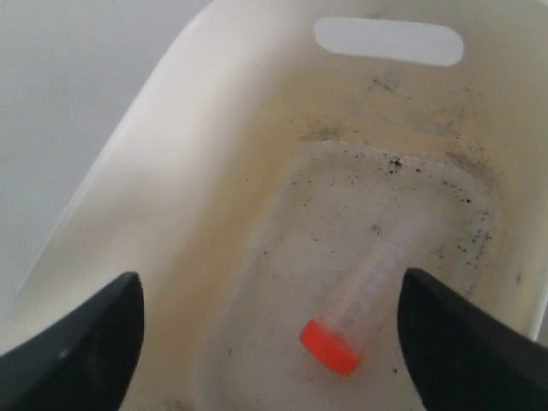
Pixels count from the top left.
<question>Tell me the gap between the fingertips and the orange-capped tube at (360,300).</question>
<answer>157 mm.</answer>
